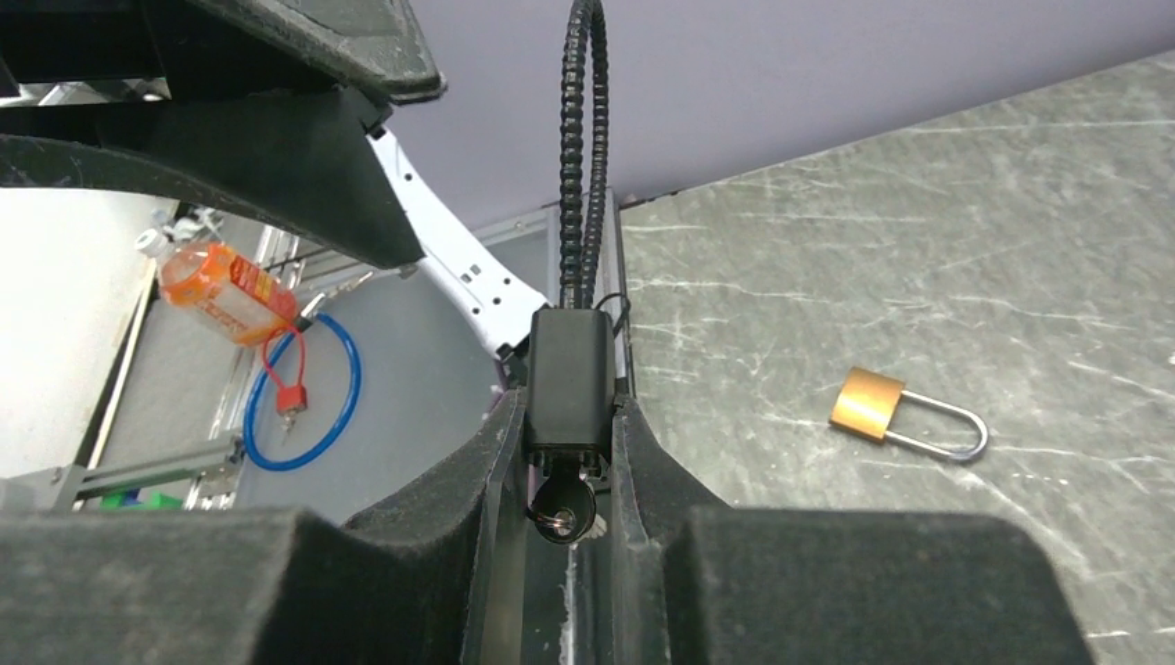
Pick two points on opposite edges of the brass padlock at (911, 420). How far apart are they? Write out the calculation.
True size: about 4.7 cm
Edge pixels: (902, 444), (923, 395)
Apparent size = sqrt((923 - 902)^2 + (444 - 395)^2) = 53 px
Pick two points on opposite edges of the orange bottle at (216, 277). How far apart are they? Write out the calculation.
True size: about 9.2 cm
Edge pixels: (194, 313), (233, 251)
Apparent size = sqrt((233 - 194)^2 + (313 - 251)^2) = 73 px
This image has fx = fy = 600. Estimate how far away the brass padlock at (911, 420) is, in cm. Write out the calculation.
Distance from the camera = focal length * true size / apparent size = 600 * 4.7 / 53 = 53.2 cm
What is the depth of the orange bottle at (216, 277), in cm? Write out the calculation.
Distance from the camera = focal length * true size / apparent size = 600 * 9.2 / 73 = 75.6 cm
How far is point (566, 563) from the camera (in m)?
0.54
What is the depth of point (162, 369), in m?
2.35
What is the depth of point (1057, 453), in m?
0.45
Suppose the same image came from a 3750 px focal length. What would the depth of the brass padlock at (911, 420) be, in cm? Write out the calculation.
Distance from the camera = focal length * true size / apparent size = 3750 * 4.7 / 53 = 332.5 cm
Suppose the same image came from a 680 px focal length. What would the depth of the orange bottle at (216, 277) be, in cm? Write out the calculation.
Distance from the camera = focal length * true size / apparent size = 680 * 9.2 / 73 = 85.7 cm
